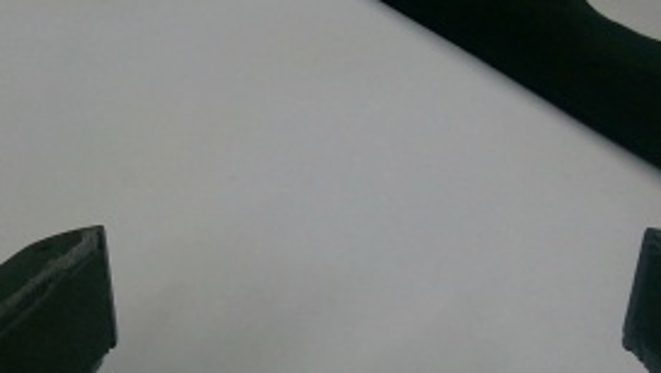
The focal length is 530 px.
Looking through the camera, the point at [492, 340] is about 17.8 cm away.
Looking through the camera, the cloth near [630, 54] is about 30.4 cm away.
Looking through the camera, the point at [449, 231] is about 21.5 cm away.
